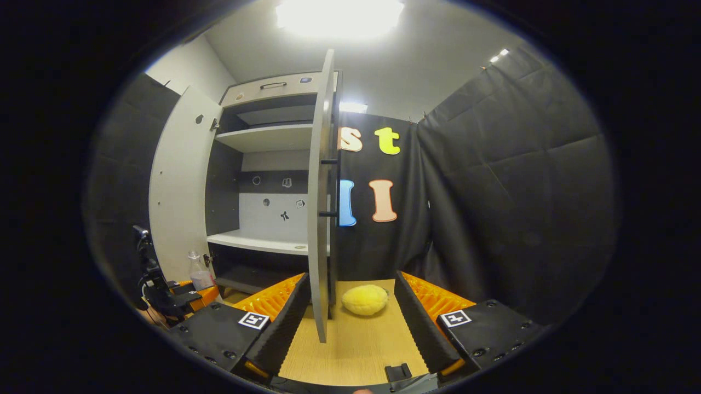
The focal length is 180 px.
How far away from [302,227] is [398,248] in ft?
2.00

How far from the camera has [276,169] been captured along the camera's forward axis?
0.76 meters

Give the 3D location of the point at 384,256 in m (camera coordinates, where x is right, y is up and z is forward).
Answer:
(0.207, -0.394, 1.027)

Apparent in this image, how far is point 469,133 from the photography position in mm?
652

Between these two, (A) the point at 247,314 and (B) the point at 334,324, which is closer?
(A) the point at 247,314

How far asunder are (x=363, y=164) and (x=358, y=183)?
14.5 centimetres

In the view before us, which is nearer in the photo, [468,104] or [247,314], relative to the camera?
[247,314]

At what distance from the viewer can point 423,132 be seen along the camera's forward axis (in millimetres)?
1081

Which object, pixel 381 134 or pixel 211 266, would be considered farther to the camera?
pixel 381 134

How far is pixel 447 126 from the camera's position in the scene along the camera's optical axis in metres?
0.82

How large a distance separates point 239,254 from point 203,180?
1.539ft

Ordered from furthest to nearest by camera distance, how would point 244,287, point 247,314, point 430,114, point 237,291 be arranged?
point 430,114
point 237,291
point 244,287
point 247,314

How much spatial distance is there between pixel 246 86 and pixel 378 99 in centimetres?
206.3

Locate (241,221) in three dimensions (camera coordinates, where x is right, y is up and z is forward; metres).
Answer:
(-0.540, -0.116, 0.740)

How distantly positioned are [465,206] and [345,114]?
1.02 m

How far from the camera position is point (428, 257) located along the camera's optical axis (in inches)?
39.02

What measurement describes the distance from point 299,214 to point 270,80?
67.4 cm

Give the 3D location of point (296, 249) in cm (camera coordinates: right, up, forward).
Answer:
(-17.8, -17.8, 52.5)

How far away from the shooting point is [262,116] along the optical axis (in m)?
0.63

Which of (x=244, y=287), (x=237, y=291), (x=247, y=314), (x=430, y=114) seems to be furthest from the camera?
(x=430, y=114)

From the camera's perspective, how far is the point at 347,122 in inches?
43.13

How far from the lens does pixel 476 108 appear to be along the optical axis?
0.56 meters

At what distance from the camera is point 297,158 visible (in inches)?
30.33
